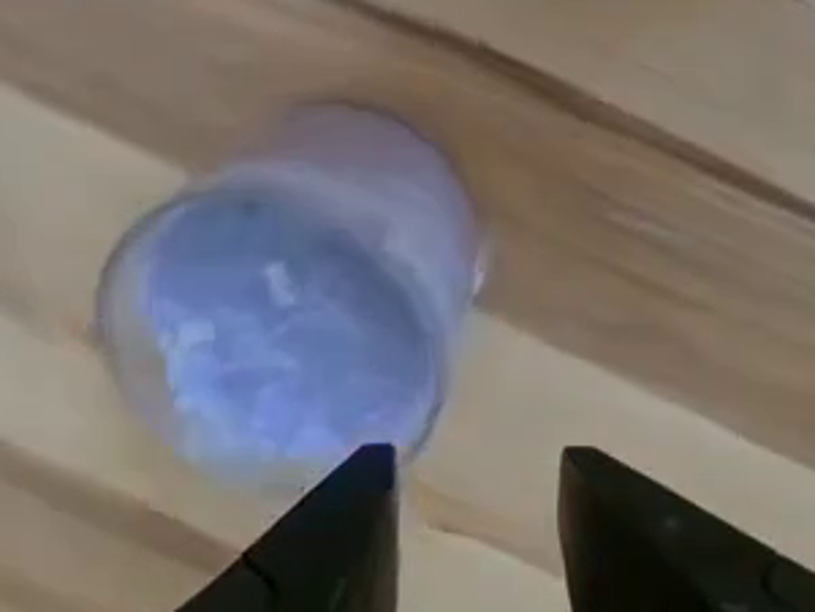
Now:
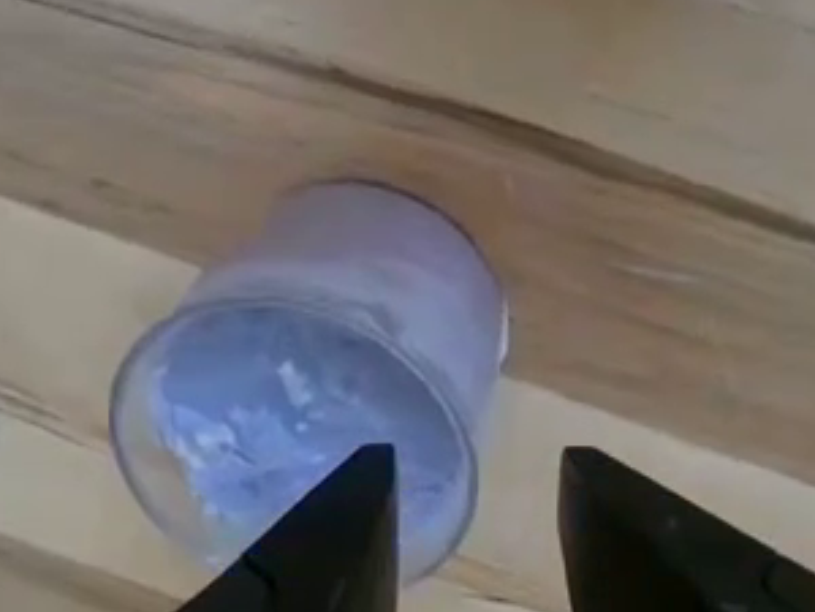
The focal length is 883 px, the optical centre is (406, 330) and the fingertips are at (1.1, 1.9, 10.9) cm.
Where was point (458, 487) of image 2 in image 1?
[422, 398]
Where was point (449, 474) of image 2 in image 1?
[414, 384]
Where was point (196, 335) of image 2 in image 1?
[190, 225]
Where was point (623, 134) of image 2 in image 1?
[620, 88]
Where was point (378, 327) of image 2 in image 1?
[364, 238]
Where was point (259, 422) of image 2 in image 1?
[241, 322]
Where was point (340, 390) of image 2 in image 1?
[322, 295]
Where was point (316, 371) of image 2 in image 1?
[301, 274]
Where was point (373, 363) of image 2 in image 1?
[356, 272]
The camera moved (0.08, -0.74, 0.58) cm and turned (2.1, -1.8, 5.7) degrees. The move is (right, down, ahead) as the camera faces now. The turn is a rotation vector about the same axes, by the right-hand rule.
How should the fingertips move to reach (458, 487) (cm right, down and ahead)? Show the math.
Same point in image 1: (422, 398)
Lens distortion: small
Corrected for the turn = (422, 398) rotated by (-2.1, 1.8, -5.7) degrees = (458, 427)
Shift in y = 427 - 487 = -60 px
Pixels from centre = 427 - 330 = 97 px
Depth = (focal length * move down - pixels from centre * move ahead) / shift = (883 * (-0.74) - 97 * 0.58) / (-60) = (-653.42 - 56.26) / (-60) = -709.68 / (-60) = 11.8 cm
Right of the camera = (x - centre x) * depth / focal length = (458 - 406) * 11.8 / 883 = 0.7 cm
Down from the camera = (y - centre y) * depth / focal length = (487 - 330) * 11.8 / 883 = 2.1 cm
From the fingertips = (right, down, depth) - fingertips = (0.7, 2.1, 11.8) - (1.1, 1.9, 10.9) = (-0.4, 0.2, 0.9) cm
Between the fingers? maybe
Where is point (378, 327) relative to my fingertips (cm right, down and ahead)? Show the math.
Same point in image 1: (364, 238)
Lens distortion: small
Corrected for the turn = (364, 238) rotated by (-2.1, 1.8, -5.7) degrees = (385, 274)
Shift in y = 274 - 327 = -53 px
Pixels from centre = 274 - 330 = -56 px
Depth = (focal length * move down - pixels from centre * move ahead) / shift = (883 * (-0.74) - (-56) * 0.58) / (-53) = (-653.42 - (-32.48)) / (-53) = -620.94 / (-53) = 11.7 cm
Right of the camera = (x - centre x) * depth / focal length = (378 - 406) * 11.7 / 883 = -0.4 cm
Down from the camera = (y - centre y) * depth / focal length = (327 - 330) * 11.7 / 883 = 0.0 cm
From the fingertips = (right, down, depth) - fingertips = (-0.4, 0.0, 11.7) - (1.1, 1.9, 10.9) = (-1.5, -1.9, 0.8) cm
Between the fingers? maybe
